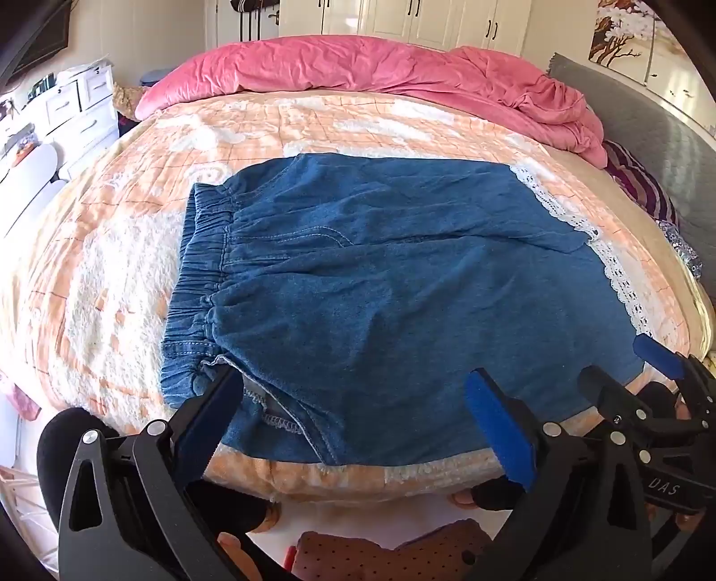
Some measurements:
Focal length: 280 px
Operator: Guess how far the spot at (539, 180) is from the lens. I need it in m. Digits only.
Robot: 0.392
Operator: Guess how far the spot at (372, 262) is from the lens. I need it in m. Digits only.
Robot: 0.198
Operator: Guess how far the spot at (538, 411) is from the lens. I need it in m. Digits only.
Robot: 0.154
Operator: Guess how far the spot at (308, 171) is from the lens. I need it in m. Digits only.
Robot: 0.254
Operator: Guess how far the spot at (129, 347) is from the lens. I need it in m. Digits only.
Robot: 0.151
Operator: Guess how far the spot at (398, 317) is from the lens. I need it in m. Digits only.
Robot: 0.174
